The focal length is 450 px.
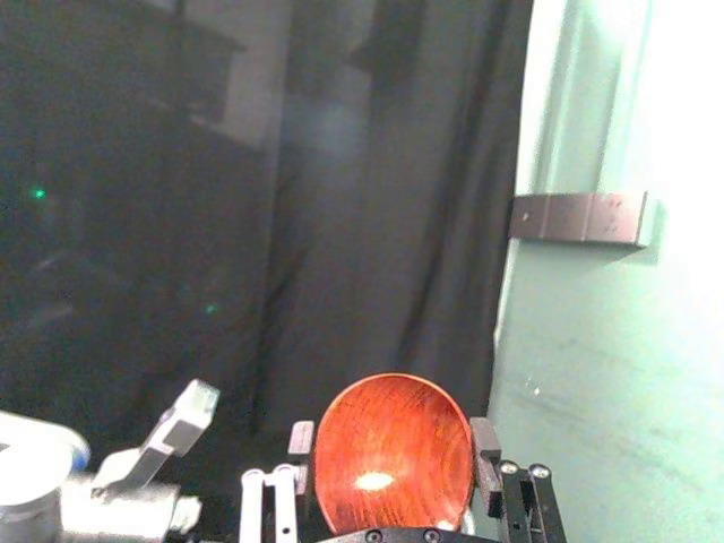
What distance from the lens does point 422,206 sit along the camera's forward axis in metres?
0.91

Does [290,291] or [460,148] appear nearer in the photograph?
[290,291]

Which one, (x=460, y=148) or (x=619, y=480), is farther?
(x=460, y=148)

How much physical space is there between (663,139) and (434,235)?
422 mm

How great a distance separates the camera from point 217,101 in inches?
28.98

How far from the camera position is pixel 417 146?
88.7cm

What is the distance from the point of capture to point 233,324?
0.81m

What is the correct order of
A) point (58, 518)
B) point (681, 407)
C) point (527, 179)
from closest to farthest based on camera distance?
point (58, 518) < point (681, 407) < point (527, 179)

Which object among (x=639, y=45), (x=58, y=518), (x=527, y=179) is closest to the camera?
(x=58, y=518)

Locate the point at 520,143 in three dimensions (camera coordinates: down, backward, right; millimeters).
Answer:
(-275, -941, 339)

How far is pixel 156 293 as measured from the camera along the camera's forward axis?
29.61 inches

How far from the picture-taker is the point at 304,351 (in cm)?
87.7

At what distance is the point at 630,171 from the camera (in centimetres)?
75.8

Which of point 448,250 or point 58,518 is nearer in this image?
point 58,518

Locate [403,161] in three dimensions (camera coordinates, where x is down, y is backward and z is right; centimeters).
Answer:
(-22.1, -88.2, 8.3)

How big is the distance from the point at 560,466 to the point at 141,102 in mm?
951

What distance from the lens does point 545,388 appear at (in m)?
0.85

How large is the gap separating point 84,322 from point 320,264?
0.41 m

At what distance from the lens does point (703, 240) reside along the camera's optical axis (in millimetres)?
656

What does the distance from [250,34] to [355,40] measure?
0.19 meters

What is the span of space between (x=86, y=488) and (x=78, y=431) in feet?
1.46

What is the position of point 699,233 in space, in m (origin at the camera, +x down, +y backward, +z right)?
(-0.059, -0.661, 0.507)

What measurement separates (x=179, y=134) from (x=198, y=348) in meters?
0.37
